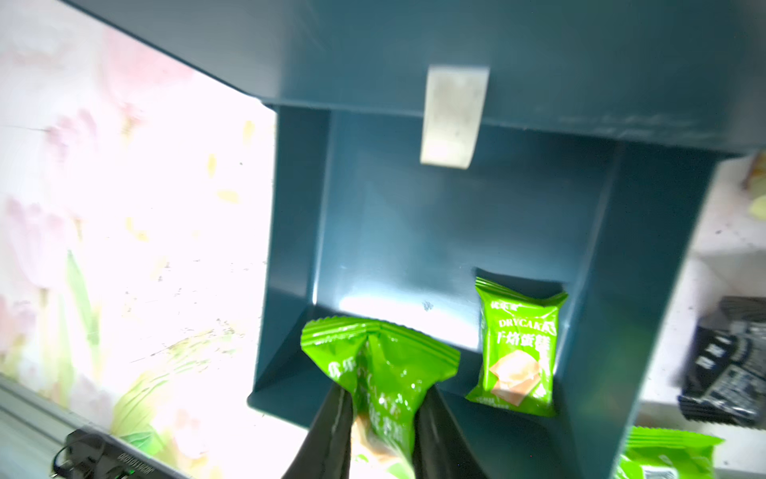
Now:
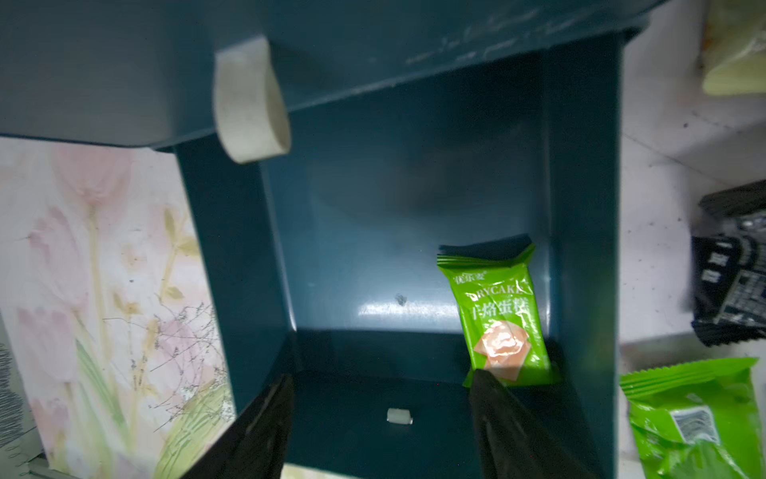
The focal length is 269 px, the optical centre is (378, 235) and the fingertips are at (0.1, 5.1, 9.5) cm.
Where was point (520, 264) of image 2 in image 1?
[552, 307]
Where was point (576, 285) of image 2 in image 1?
[594, 339]
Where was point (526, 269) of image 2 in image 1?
[556, 312]
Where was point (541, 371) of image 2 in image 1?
[542, 404]
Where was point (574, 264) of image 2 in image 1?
[599, 321]
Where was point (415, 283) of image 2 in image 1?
[445, 295]
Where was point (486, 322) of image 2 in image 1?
[506, 348]
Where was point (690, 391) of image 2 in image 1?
[663, 453]
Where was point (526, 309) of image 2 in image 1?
[546, 347]
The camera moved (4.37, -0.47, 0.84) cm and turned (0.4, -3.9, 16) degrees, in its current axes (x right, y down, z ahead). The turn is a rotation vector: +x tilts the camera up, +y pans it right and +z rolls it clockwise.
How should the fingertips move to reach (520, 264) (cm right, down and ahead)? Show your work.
Match in image 1: (552, 307)
Lens distortion: small
Corrected for the turn = (552, 307) rotated by (-0.4, 3.9, -16) degrees = (594, 257)
Shift in x = 594 - 520 = 74 px
Pixels from centre = 594 - 378 = 216 px
Depth = (focal length * move right - pixels from centre * move ahead) / shift = (269 * 4.37 - 216 * 0.84) / 74 = (1175.53 - 181.44) / 74 = 994.09 / 74 = 13.4 cm
Right of the camera = (x - centre x) * depth / focal length = (520 - 378) * 13.4 / 269 = 7.1 cm
Down from the camera = (y - centre y) * depth / focal length = (264 - 235) * 13.4 / 269 = 1.4 cm
Offset = (right, down, depth) - fingertips = (7.1, 1.4, 13.4) - (0.1, 5.1, 9.5) = (7.0, -3.7, 3.9) cm
Between the fingers? no
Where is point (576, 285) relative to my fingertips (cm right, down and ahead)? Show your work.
Match in image 1: (594, 339)
Lens distortion: small
Corrected for the turn = (594, 339) rotated by (-0.4, 3.9, -16) degrees = (649, 277)
Shift in x = 649 - 576 = 73 px
Pixels from centre = 649 - 378 = 271 px
Depth = (focal length * move right - pixels from centre * move ahead) / shift = (269 * 4.37 - 271 * 0.84) / 73 = (1175.53 - 227.64) / 73 = 947.89 / 73 = 13.0 cm
Right of the camera ~ 9.6 cm
Down from the camera ~ 2.2 cm
Offset = (right, down, depth) - fingertips = (9.6, 2.2, 13.0) - (0.1, 5.1, 9.5) = (9.5, -2.9, 3.5) cm
Between the fingers? no
